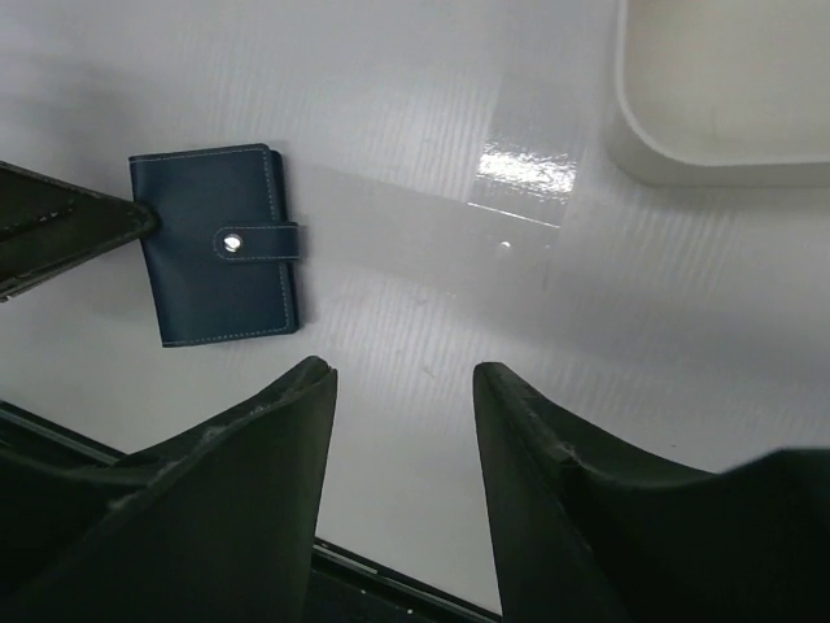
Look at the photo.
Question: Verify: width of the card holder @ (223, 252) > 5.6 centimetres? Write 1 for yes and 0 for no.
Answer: 1

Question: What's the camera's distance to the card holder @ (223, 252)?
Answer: About 272 millimetres

